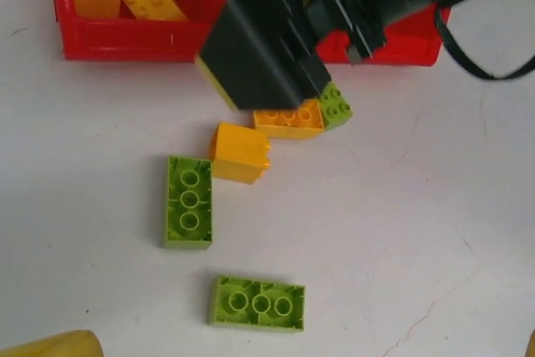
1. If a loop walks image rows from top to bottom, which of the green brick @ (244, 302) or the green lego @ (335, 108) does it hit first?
The green lego.
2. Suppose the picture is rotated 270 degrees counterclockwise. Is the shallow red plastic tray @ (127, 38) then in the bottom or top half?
Top.
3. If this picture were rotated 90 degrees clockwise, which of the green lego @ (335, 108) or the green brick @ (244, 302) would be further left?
The green brick.
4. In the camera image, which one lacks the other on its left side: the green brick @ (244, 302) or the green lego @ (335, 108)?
The green brick.
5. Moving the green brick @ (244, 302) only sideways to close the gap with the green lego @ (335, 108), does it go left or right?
Right.
